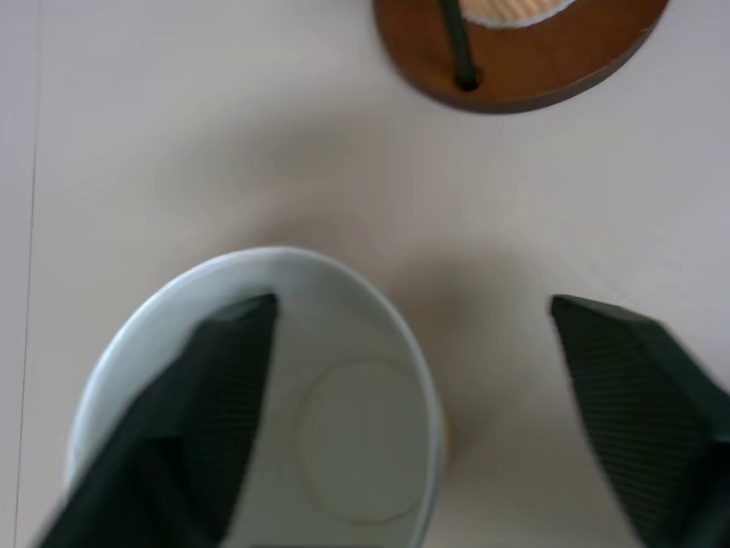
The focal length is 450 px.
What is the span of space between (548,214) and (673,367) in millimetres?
99

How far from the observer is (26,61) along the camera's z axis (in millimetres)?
265

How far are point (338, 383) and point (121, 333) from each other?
6.5cm

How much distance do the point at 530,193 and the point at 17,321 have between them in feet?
0.884

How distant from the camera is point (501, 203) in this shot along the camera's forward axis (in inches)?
6.40

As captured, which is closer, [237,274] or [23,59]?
[237,274]

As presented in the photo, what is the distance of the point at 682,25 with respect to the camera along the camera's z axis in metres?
0.151

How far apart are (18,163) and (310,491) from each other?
0.854ft

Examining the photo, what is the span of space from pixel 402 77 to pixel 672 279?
12.3 cm

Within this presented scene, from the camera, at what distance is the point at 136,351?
9.3cm

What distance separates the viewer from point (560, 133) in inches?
6.31

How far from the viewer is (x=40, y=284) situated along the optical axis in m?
0.239

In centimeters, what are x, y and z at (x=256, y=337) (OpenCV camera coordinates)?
(-2.1, 1.2, 8.7)

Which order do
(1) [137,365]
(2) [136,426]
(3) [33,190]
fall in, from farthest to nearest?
(3) [33,190]
(1) [137,365]
(2) [136,426]

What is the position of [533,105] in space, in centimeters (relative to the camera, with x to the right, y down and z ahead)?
(6.1, -6.3, 16.3)

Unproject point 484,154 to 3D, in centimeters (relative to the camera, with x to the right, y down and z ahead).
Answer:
(4.4, -4.6, 16.8)

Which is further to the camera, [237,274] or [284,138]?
[284,138]

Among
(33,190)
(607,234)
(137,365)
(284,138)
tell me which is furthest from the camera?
(33,190)

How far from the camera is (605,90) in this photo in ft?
0.516

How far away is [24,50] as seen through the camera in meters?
0.267

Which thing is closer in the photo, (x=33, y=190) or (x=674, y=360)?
(x=674, y=360)

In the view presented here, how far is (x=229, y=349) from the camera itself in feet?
0.246
